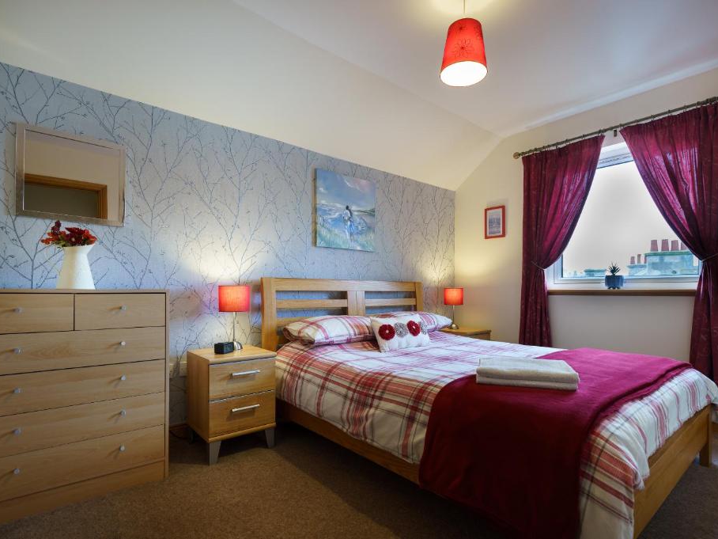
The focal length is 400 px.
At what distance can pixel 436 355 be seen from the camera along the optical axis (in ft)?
8.91

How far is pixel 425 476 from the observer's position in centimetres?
168

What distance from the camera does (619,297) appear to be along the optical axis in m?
3.53

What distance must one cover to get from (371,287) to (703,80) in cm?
315

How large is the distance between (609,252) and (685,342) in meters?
0.97

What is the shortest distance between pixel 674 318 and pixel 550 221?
129 cm

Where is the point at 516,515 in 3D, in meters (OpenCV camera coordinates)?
(0.55, 0.86, 1.38)

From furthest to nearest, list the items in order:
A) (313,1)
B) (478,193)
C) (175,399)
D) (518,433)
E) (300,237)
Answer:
1. (478,193)
2. (300,237)
3. (175,399)
4. (313,1)
5. (518,433)

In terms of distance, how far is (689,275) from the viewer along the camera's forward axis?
323cm

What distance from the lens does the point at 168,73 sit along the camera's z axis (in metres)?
2.59

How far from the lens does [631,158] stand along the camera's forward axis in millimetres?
3574

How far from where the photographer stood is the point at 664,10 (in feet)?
8.05

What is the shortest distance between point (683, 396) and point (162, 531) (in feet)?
8.34

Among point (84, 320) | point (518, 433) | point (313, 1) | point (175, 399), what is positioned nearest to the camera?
point (518, 433)

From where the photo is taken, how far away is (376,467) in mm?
2344

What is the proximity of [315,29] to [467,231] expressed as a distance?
2.90 m

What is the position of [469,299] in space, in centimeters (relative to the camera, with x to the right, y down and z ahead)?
(132, 36, 472)

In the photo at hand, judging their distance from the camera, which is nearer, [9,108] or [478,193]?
[9,108]

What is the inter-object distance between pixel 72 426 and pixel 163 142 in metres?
1.85

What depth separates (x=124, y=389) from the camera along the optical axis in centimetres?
209

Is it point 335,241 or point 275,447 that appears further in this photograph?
point 335,241

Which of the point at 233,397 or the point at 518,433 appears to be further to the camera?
the point at 233,397

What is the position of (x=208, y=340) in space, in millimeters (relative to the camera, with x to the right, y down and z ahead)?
(-1119, 529, 2950)
